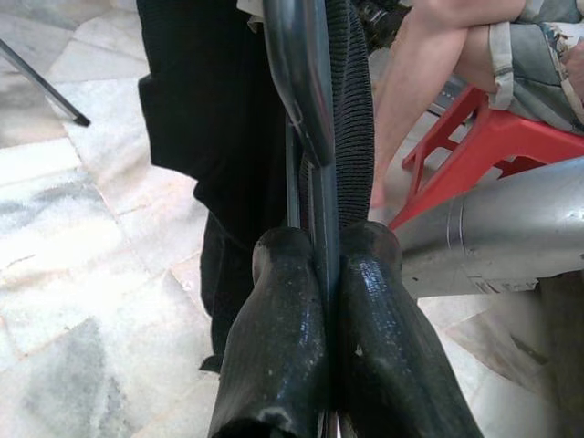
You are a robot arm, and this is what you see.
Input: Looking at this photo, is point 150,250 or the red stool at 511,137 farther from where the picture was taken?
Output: Point 150,250, I'd say.
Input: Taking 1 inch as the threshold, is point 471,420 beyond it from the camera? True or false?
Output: True.
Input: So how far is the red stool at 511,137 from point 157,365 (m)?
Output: I get 0.801 metres.
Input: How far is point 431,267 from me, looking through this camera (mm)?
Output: Maybe 356 millimetres.
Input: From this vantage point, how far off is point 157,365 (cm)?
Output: Maybe 73.1 centimetres.
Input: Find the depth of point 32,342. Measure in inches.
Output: It's 28.2 inches away.
